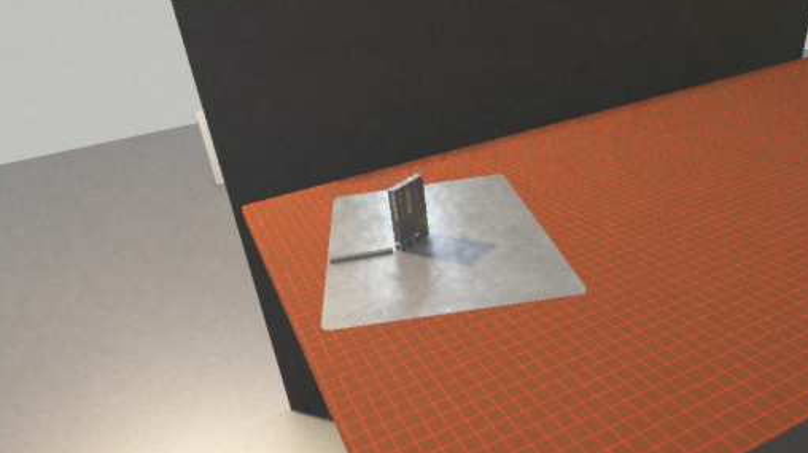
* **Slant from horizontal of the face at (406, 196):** 89°
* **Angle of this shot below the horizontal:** 26°
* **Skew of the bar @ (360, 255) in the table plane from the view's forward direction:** 86°
